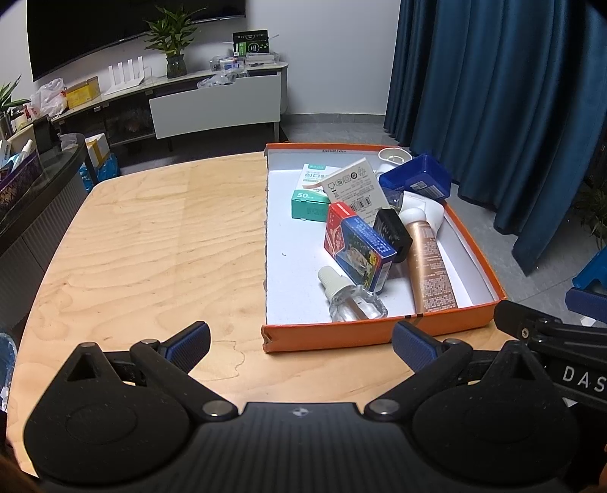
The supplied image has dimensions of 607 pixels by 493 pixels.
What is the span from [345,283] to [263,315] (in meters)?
0.082

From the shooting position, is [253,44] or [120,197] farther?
[253,44]

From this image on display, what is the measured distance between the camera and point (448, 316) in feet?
0.724

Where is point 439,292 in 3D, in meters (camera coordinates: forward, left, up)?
(0.254, -0.135, -0.032)

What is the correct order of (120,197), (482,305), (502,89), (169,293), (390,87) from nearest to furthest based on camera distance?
(482,305)
(169,293)
(120,197)
(502,89)
(390,87)

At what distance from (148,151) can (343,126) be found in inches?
48.81

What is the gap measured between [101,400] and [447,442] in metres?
0.080

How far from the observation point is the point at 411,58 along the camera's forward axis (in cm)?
117.6

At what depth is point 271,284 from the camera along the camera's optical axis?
0.941ft

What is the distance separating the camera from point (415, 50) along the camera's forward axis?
1.114 m

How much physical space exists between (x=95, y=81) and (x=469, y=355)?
1901 millimetres

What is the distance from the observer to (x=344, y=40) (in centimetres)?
130.1

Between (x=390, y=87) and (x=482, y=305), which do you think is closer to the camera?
(x=482, y=305)

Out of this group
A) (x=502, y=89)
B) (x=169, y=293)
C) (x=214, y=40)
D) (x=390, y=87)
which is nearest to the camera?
(x=169, y=293)

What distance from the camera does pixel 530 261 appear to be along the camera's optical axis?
2.599 ft

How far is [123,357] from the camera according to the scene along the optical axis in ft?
0.278

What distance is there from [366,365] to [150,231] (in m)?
0.317

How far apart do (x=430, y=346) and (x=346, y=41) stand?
1.819m

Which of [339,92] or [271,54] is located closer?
[271,54]

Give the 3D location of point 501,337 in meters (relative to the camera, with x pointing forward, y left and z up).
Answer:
(0.244, -0.216, -0.084)

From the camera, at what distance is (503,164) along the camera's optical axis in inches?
36.75

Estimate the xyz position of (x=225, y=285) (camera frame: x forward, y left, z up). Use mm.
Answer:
(287, 81, -27)

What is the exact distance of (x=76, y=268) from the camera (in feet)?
0.965
